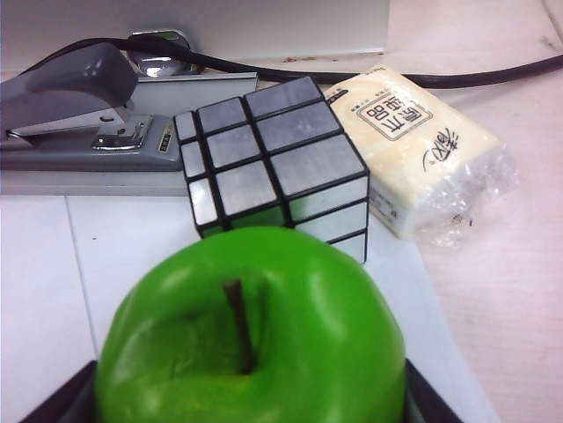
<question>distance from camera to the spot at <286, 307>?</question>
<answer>3.2 inches</answer>
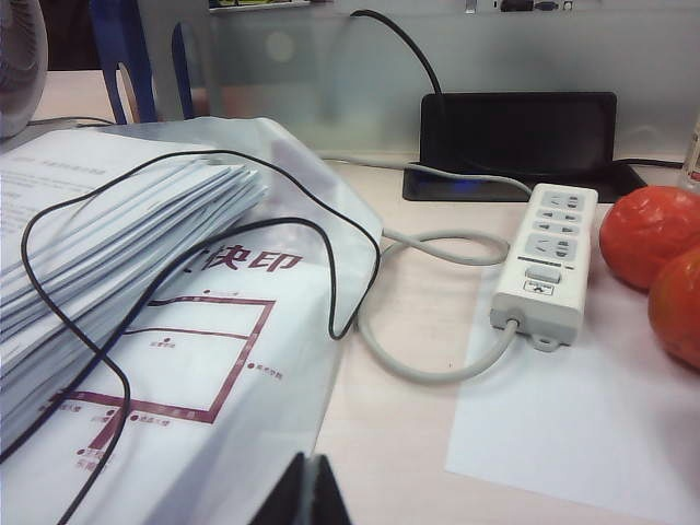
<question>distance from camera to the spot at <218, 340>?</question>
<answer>11.8 inches</answer>
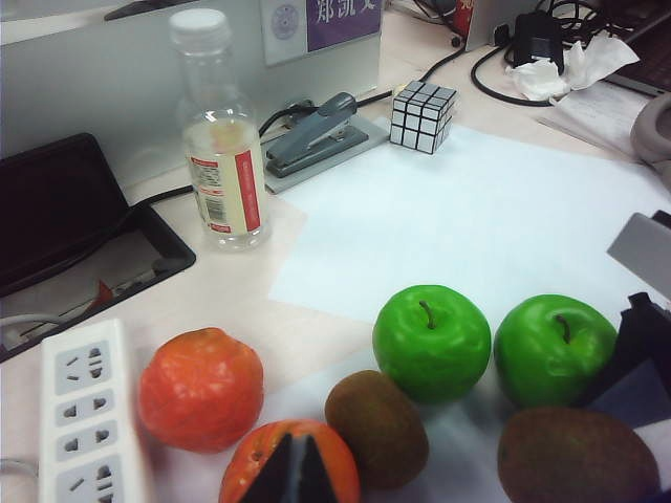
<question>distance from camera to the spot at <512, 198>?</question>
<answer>20.4 inches</answer>
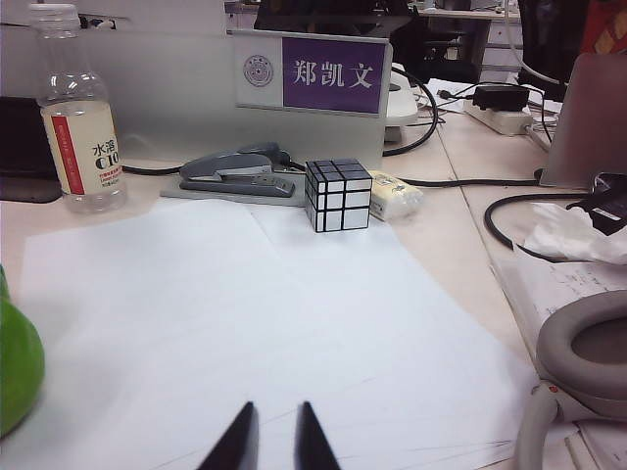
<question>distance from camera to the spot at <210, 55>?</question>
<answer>21.2 inches</answer>
